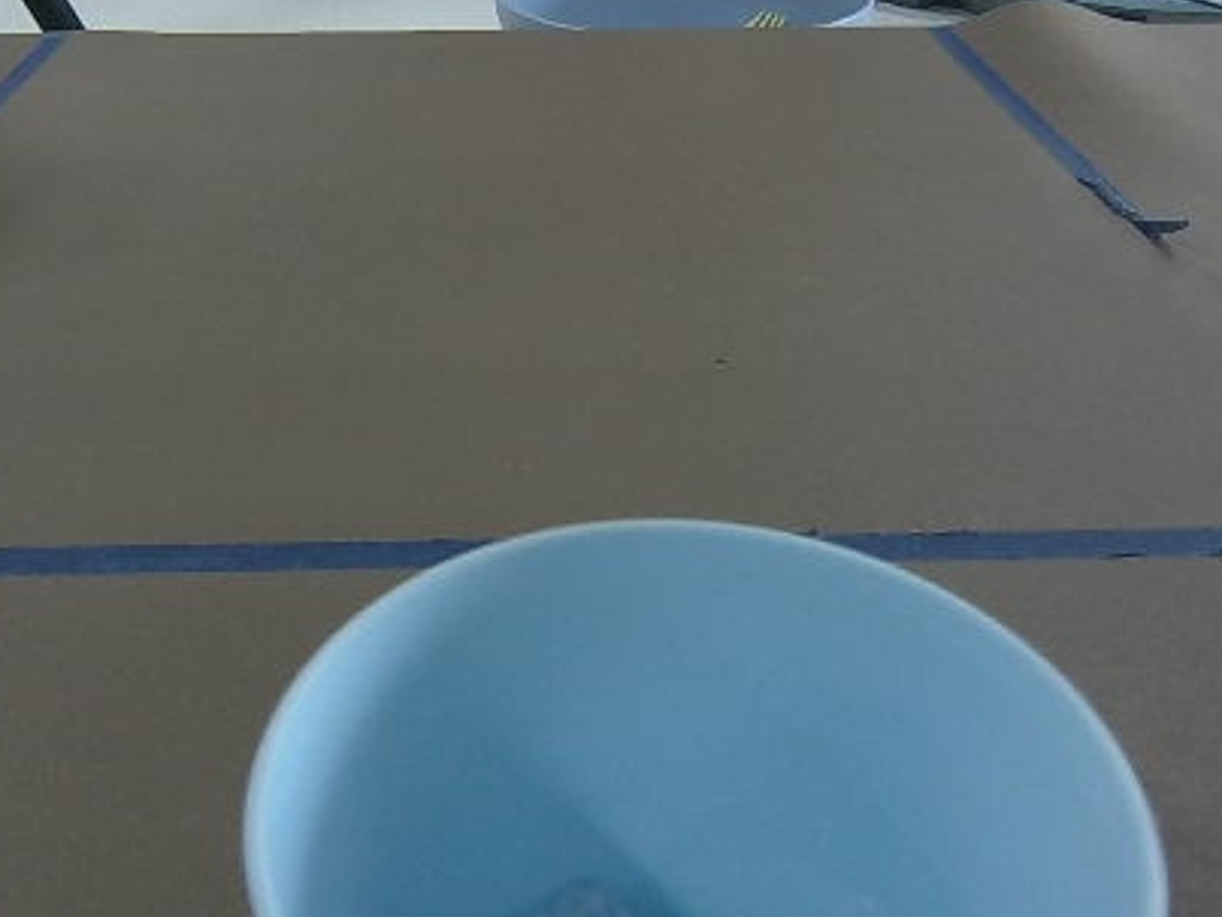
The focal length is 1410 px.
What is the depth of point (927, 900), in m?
0.148
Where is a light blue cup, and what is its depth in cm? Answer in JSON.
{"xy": [754, 727], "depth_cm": 15.5}
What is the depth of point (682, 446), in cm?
33.3
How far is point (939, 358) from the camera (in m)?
0.370
